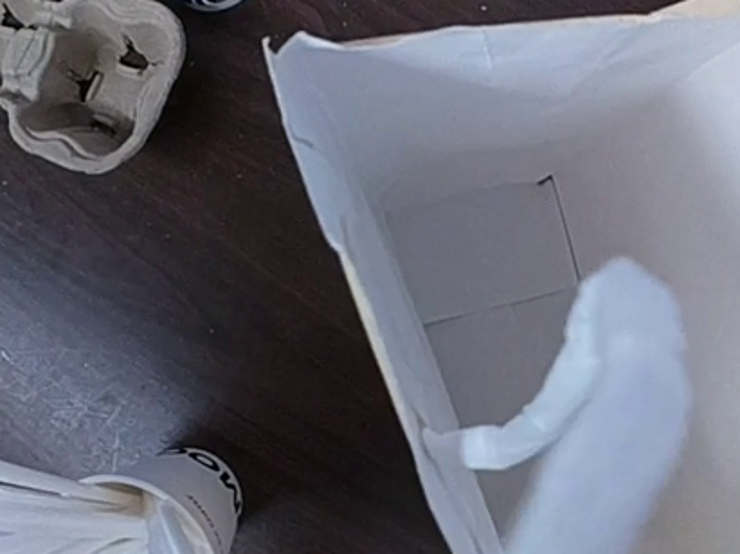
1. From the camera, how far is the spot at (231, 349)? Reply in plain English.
That's 352 mm.
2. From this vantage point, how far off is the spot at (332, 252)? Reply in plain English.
Roughly 353 mm.
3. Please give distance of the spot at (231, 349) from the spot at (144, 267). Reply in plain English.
Just about 73 mm.
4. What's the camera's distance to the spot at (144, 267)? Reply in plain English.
It's roughly 355 mm from the lens.
